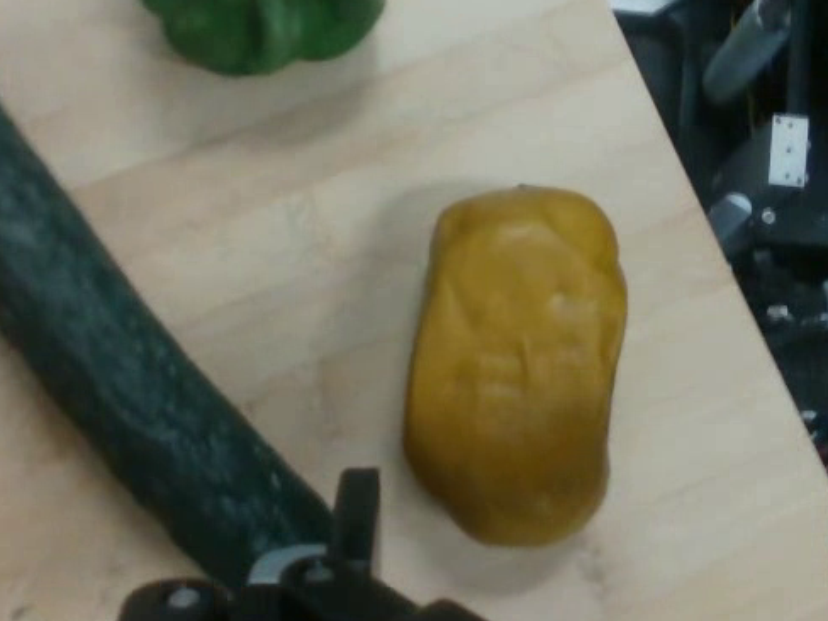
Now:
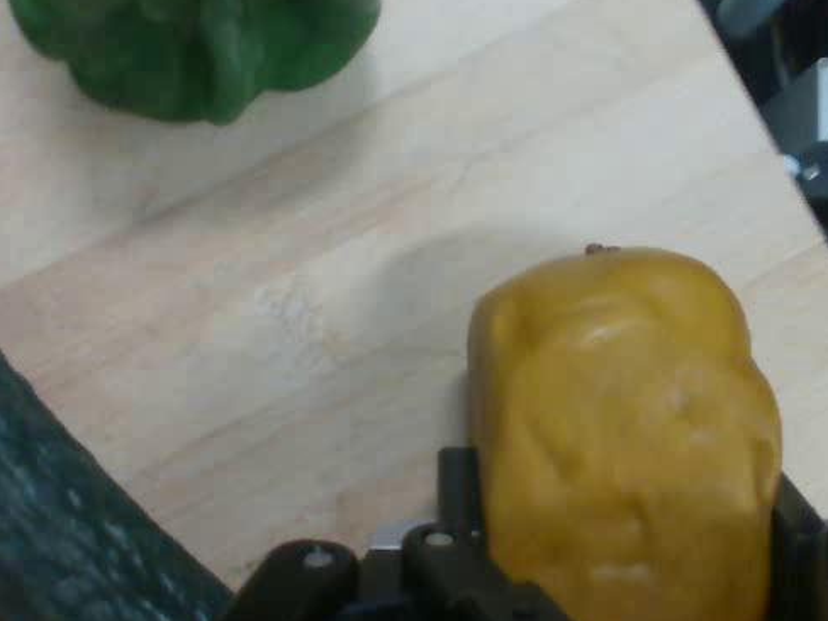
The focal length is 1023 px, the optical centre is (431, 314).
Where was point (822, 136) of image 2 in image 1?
[771, 180]
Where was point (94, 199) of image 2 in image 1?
[165, 125]
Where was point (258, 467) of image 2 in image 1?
[264, 331]
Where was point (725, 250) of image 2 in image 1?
[624, 207]
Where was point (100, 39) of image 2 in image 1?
[188, 2]
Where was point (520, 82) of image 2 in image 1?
[484, 71]
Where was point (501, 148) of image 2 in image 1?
[466, 117]
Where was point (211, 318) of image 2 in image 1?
[241, 219]
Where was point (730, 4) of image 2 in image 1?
[713, 70]
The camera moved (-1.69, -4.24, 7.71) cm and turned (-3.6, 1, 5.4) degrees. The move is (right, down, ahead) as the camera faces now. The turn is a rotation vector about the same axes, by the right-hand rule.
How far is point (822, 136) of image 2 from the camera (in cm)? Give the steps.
In image 1: (771, 180)
Lens distortion: small
Corrected for the turn = (771, 180) rotated by (3.6, -1, -5.4) degrees = (738, 84)
Parallax in x = 738 - 822 = -84 px
Pixels from centre = 738 - 431 = 307 px
Depth = (focal length * move right - pixels from centre * move ahead) / parallax = (1023 * (-1.69) - 307 * 7.71) / (-84) = (-1728.87 - 2366.97) / (-84) = -4095.84 / (-84) = 48.8 cm
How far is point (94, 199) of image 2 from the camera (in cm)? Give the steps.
In image 1: (165, 125)
Lens distortion: small
Corrected for the turn = (165, 125) rotated by (3.6, -1, -5.4) degrees = (122, 84)
Parallax in y = 84 - 199 = -115 px
Pixels from centre = 84 - 314 = -230 px
Depth = (focal length * move down - pixels from centre * move ahead) / parallax = (1023 * (-4.24) - (-230) * 7.71) / (-115) = (-4337.52 - (-1773.3)) / (-115) = -2564.22 / (-115) = 22.3 cm
